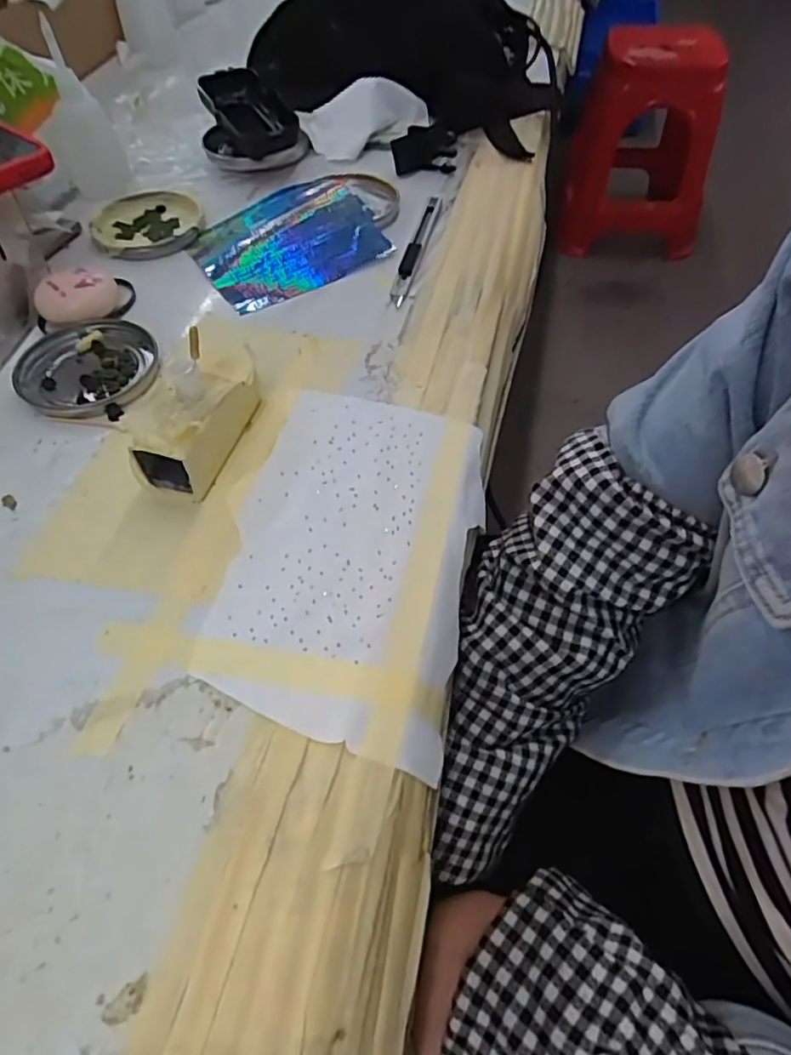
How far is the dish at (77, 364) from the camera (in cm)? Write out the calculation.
Endpoints: (11, 384), (160, 358)
Real span ≈ 8.9 cm
Span in pixels = sqrt((160 - 11)^2 + (384 - 358)^2) = 151 px
Focal length ≈ 610 px
Distance = focal length * real span / span in pixels = 610 * 8.9 / 151 = 36.0 cm
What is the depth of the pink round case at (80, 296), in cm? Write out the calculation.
Endpoints: (34, 307), (122, 290)
Real span ≈ 5.6 cm
Span in pixels = sqrt((122 - 34)^2 + (307 - 290)^2) = 90 px
Distance = focal length * real span / span in pixels = 610 * 5.6 / 90 = 38.0 cm
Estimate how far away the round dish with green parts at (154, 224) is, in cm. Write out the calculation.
Endpoints: (91, 237), (203, 214)
Real span ≈ 8.6 cm
Span in pixels = sqrt((203 - 91)^2 + (237 - 214)^2) = 114 px
Distance = focal length * real span / span in pixels = 610 * 8.6 / 114 = 46.0 cm
